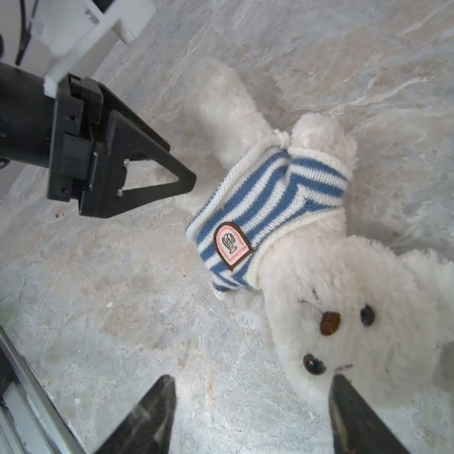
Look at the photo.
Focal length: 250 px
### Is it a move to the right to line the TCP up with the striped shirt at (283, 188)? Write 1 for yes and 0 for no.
1

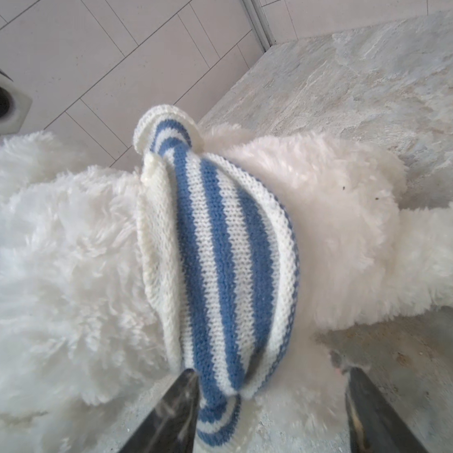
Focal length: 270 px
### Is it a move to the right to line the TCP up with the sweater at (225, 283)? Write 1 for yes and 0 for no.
0

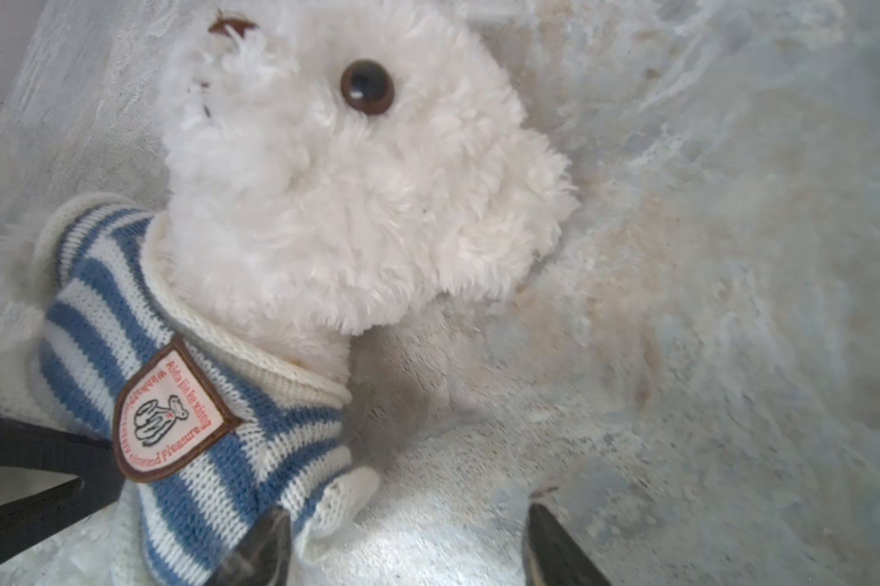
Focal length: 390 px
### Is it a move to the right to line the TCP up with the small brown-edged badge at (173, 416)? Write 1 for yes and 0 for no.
0

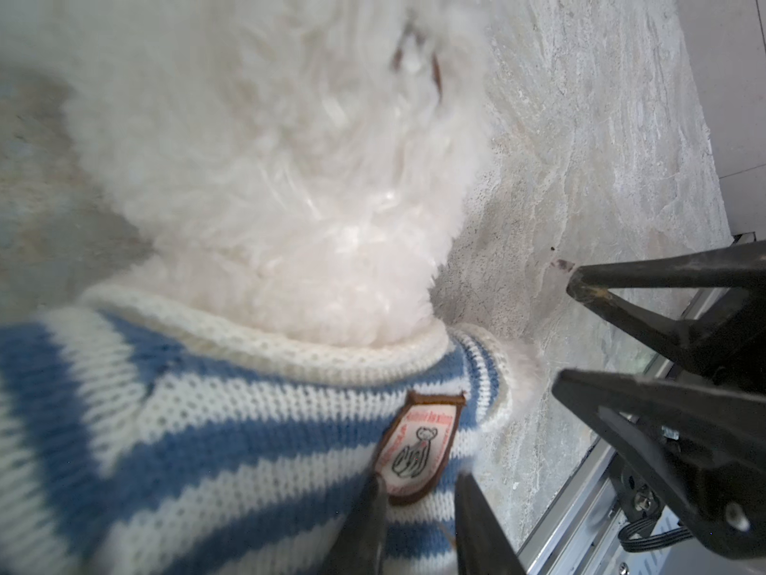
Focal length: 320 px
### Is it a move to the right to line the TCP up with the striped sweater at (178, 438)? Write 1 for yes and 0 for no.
0

